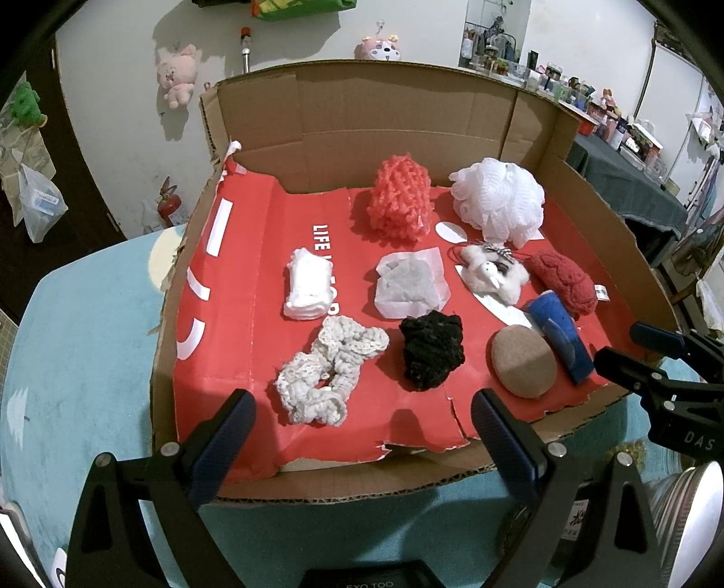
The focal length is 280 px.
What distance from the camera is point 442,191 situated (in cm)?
27.0

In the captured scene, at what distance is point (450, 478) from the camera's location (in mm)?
99

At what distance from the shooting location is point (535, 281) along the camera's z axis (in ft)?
0.685

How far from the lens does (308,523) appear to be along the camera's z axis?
117 millimetres

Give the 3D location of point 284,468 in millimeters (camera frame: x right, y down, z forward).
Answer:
(-42, 83, 128)

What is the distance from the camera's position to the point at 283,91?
0.165 m

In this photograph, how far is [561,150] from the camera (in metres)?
0.210

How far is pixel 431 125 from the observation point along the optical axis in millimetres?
211

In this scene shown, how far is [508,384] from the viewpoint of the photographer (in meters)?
0.154

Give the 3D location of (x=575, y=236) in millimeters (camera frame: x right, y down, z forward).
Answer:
(226, -83, 222)

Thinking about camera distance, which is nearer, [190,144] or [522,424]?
[522,424]

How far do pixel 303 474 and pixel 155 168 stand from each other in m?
1.387

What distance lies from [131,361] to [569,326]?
1.103 ft

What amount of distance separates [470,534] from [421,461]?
6.4 centimetres

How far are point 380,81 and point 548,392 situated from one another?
0.272 m

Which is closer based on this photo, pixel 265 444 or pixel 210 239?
pixel 265 444

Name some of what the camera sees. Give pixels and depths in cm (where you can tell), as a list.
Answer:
- teal cloth (81, 343)
- cardboard tray (316, 113): 18.8 cm
- metal-lidded jar (688, 506)

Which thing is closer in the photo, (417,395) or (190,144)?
(417,395)
